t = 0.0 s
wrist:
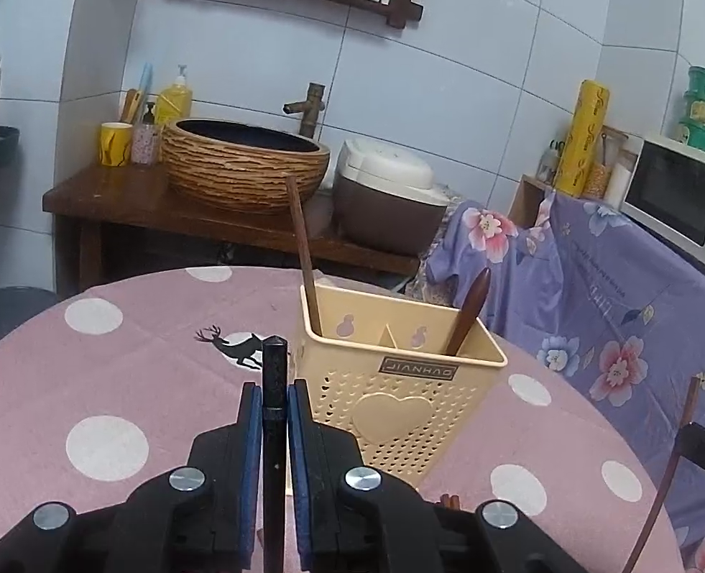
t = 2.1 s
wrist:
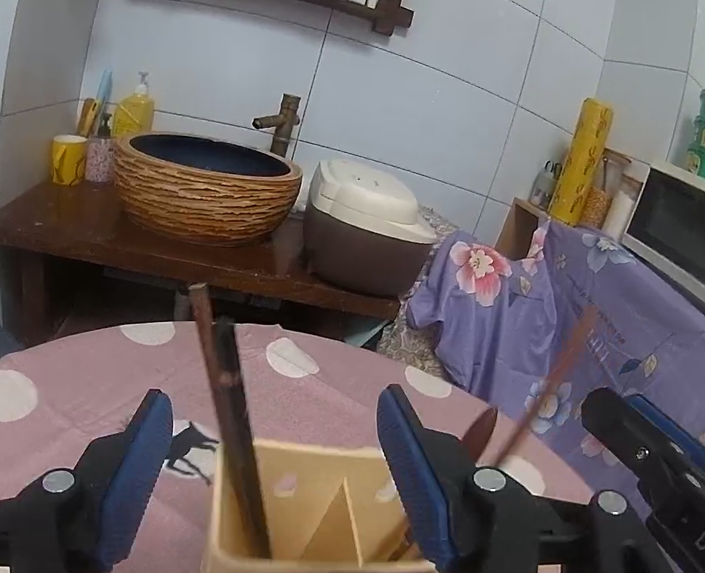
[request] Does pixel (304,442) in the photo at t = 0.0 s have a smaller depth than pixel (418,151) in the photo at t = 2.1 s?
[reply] yep
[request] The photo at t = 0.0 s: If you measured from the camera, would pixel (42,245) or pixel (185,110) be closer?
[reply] pixel (42,245)
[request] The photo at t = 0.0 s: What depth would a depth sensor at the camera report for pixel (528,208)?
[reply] 136.8 centimetres
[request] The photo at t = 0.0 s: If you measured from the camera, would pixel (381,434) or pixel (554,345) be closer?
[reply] pixel (381,434)
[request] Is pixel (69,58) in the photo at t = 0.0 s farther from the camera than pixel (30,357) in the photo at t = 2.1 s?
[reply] yep
